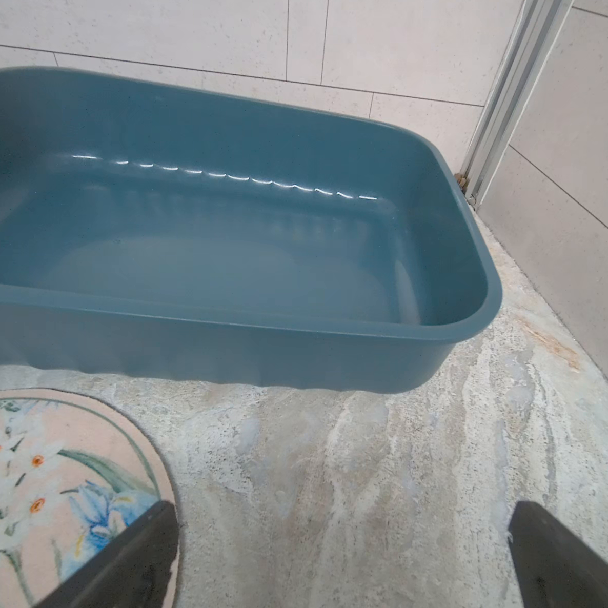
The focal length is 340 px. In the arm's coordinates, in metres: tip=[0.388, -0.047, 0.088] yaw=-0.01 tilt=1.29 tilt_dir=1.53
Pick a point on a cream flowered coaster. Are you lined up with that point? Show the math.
Cream flowered coaster: at (10, 479)
Where the gripper would land, going straight down: (322, 581)
Offset right in the picture ≈ -0.141 m
Offset up in the picture ≈ 0.029 m
Picture right, in the arm's axes = (cos(yaw), sin(yaw)) = (cos(-0.01), sin(-0.01)) = (1.000, -0.010)
Picture up, in the arm's axes = (-sin(yaw), cos(yaw)) = (0.010, 1.000)
Move = offset right * picture right + offset up * picture up = -0.141 * (1.000, -0.010) + 0.029 * (0.010, 1.000) = (-0.141, 0.030) m
Goal = tip + move = (0.388, -0.047) + (-0.141, 0.030) = (0.247, -0.017) m
Length of the move = sqrt((-0.141)^2 + 0.030^2) = 0.144 m
Lined up (within 0.02 m)? 0.144 >= 0.02, so no
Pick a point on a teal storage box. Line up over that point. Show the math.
Teal storage box: at (102, 223)
Where the gripper would land, going straight down: (322, 581)
Offset right in the picture ≈ -0.187 m
Offset up in the picture ≈ 0.207 m
Picture right, in the arm's axes = (cos(yaw), sin(yaw)) = (cos(-0.01), sin(-0.01)) = (1.000, -0.010)
Picture up, in the arm's axes = (-sin(yaw), cos(yaw)) = (0.010, 1.000)
Move = offset right * picture right + offset up * picture up = -0.187 * (1.000, -0.010) + 0.207 * (0.010, 1.000) = (-0.185, 0.209) m
Goal = tip + move = (0.388, -0.047) + (-0.185, 0.209) = (0.203, 0.162) m
Length of the move = sqrt((-0.185)^2 + 0.209^2) = 0.279 m
Lined up before the move (within 0.02 m)? 0.279 >= 0.02, so no
